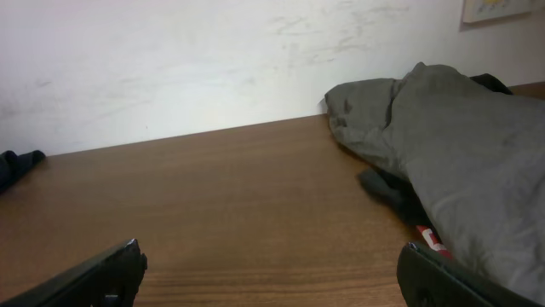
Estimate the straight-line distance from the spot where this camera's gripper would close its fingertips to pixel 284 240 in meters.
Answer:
0.234

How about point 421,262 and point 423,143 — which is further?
point 423,143

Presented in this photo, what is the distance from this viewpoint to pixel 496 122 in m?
0.362

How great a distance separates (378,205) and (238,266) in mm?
183

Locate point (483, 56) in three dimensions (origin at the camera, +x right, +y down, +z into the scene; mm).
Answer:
(427, -192, 548)

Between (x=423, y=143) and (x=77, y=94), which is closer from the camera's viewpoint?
(x=423, y=143)

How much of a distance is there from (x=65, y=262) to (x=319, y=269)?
0.325m

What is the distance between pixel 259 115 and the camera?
62.4cm

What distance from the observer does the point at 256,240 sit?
0.326 meters

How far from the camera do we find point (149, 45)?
1.822 ft

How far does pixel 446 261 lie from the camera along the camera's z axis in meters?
0.075

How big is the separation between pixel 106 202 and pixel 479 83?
69.7 centimetres

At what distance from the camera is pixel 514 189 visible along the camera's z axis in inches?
10.37

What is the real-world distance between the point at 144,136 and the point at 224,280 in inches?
18.97

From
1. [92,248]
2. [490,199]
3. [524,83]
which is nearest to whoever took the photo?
[490,199]

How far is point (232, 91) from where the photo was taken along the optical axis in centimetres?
59.9

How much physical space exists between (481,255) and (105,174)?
0.598 metres

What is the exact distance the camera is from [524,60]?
21.65 inches

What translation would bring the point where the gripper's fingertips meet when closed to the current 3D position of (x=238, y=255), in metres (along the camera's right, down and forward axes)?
(-0.036, 0.082, 0.219)

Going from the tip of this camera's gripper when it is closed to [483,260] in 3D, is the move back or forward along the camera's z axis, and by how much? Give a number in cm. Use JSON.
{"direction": "forward", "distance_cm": 13.6}

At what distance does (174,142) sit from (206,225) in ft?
1.012

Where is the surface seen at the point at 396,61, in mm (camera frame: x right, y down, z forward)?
(256, -184, 557)

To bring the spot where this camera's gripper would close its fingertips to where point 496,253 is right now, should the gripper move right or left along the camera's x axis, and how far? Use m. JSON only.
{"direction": "right", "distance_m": 0.188}

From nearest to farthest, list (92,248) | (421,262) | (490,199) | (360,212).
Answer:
1. (421,262)
2. (490,199)
3. (360,212)
4. (92,248)

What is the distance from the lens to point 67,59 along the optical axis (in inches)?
22.50

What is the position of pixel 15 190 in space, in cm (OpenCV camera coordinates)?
(-51.7, 7.7, 55.7)

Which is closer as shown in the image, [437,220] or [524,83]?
[437,220]
